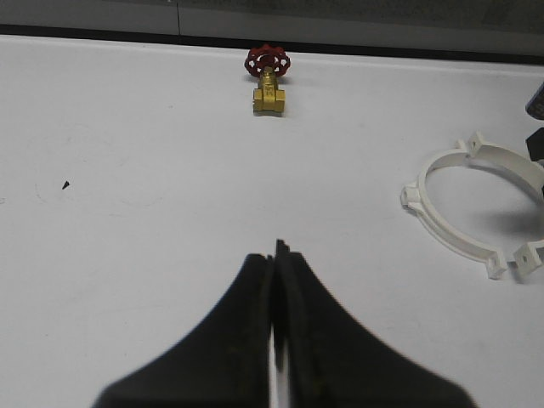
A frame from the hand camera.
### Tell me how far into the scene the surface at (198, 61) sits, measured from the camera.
513 mm

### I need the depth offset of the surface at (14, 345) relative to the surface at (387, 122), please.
-185 mm

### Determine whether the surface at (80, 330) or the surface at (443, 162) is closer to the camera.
the surface at (80, 330)

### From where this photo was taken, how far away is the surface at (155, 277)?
332 mm

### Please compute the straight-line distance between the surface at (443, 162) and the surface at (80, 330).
364 mm

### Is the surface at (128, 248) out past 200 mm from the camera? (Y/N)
Y

